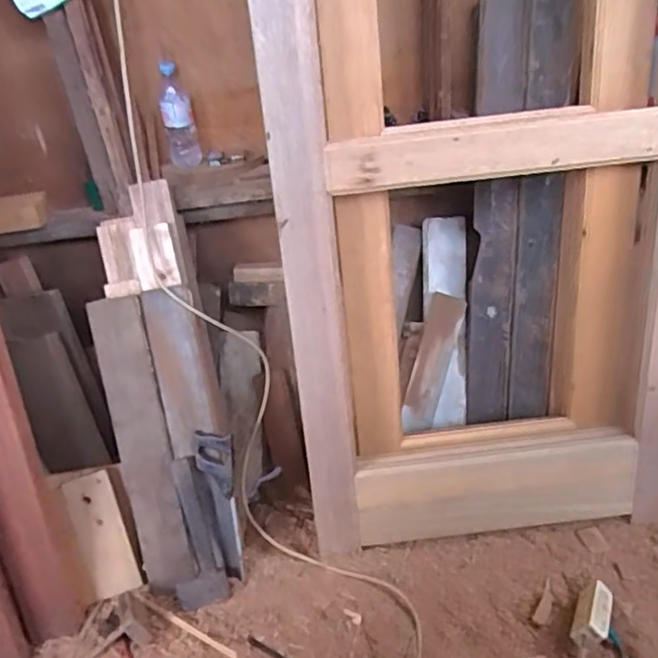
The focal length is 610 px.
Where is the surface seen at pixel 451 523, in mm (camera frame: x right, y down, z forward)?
(274, 434, 1353)

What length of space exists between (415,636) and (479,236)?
35.04 inches

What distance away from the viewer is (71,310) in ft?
4.86

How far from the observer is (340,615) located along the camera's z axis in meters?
1.26

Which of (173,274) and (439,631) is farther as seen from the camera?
(173,274)

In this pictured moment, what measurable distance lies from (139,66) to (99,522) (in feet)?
3.46

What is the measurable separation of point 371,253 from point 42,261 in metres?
0.84

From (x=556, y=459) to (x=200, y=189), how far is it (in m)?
1.02

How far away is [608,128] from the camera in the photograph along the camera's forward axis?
3.442ft

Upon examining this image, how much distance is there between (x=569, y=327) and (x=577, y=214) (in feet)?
0.91

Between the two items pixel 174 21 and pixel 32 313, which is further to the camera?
pixel 32 313

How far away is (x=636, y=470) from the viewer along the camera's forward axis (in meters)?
1.34

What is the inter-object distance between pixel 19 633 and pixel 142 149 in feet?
3.69

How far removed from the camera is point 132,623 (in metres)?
1.25

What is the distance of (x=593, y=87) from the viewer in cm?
121.7

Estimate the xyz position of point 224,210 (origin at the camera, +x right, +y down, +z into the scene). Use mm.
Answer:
(-255, -290, 1482)

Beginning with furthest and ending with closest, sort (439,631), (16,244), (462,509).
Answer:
(16,244) > (462,509) > (439,631)

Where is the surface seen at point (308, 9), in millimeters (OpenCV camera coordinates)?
(-33, -510, 966)

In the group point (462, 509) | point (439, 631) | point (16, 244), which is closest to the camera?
point (439, 631)

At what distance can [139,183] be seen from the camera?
137.7cm

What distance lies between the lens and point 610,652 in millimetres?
1154

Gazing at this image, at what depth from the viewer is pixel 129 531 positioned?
1.40 metres

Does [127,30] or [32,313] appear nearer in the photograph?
[127,30]
